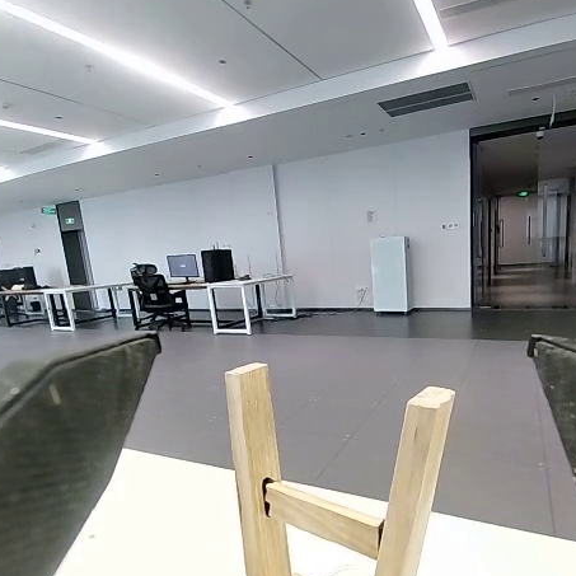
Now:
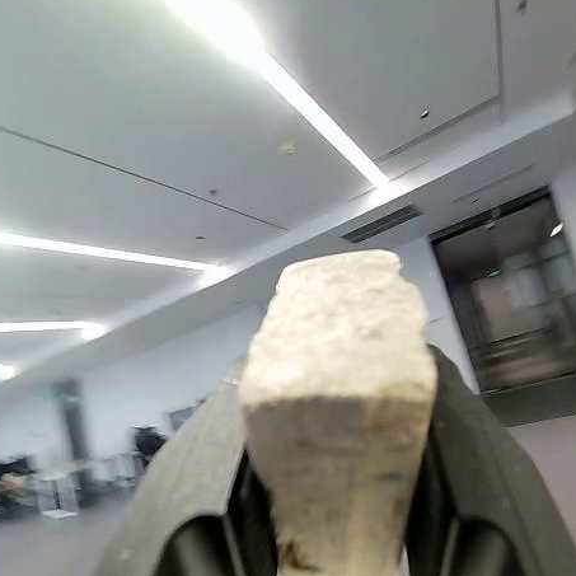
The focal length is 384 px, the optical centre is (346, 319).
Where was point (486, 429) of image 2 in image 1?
on the gripper
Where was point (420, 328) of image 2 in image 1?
moved
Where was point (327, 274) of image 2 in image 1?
moved
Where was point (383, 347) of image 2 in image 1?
moved
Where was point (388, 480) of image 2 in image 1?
out of view
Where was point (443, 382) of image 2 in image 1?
on the gripper
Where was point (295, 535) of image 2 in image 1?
out of view
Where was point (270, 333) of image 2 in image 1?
moved
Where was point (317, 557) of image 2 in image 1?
out of view
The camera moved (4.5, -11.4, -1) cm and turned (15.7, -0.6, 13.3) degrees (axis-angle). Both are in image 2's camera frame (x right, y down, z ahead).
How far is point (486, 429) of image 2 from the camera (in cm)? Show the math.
Same point in image 1: it moves with the camera, so can't triangulate
Depth by eye ≈ 6.3 cm
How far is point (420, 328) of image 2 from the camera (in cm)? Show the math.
Same point in image 1: it moved, so can't triangulate
Depth by eye ≈ 6.7 cm
